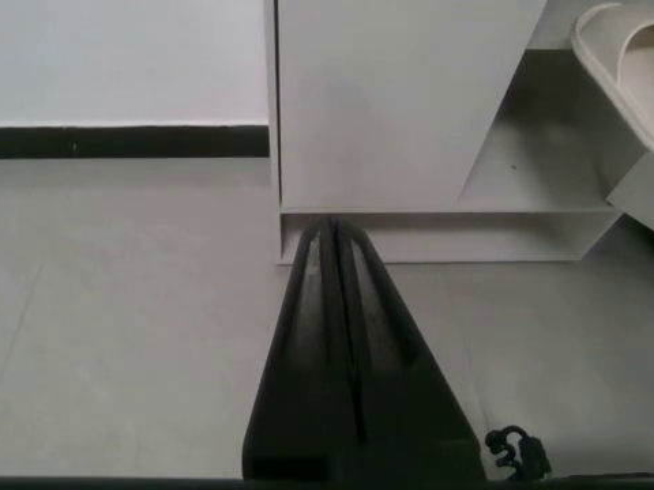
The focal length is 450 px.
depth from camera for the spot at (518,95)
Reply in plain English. That's 831 mm.
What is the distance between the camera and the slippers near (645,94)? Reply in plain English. Roughly 425 mm.
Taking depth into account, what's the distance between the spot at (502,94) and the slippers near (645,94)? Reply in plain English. They're about 141 mm apart.
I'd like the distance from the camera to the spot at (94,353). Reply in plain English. The spot at (94,353) sits about 644 mm away.
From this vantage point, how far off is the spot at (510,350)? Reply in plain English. 720 mm from the camera.
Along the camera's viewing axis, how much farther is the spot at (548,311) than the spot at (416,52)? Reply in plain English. Something like 292 mm.
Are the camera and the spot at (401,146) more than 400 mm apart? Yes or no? yes
